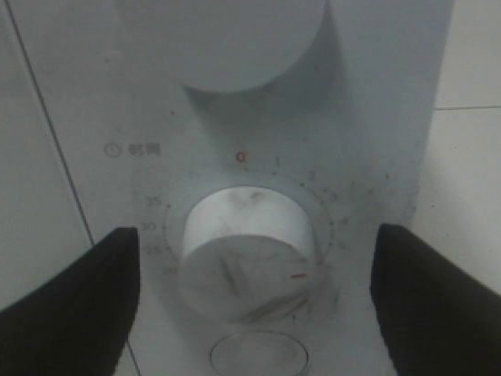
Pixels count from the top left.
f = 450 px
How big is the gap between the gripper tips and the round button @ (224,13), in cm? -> About 6.8 cm.
